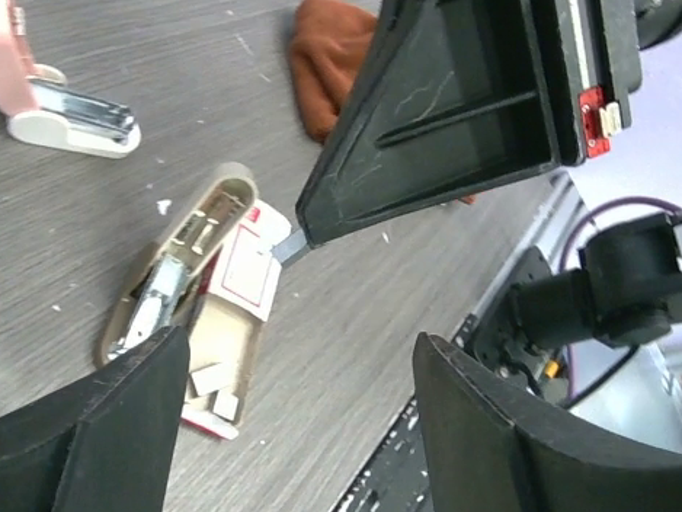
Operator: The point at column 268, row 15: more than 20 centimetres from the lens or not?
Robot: yep
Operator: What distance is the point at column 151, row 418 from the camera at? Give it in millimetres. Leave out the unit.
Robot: 104
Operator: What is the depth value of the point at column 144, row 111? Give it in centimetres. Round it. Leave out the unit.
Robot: 32
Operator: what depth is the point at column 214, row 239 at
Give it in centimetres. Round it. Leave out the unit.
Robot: 27
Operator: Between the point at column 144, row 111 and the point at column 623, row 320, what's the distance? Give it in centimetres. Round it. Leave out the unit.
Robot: 37
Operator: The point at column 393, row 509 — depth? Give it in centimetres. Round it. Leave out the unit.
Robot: 34
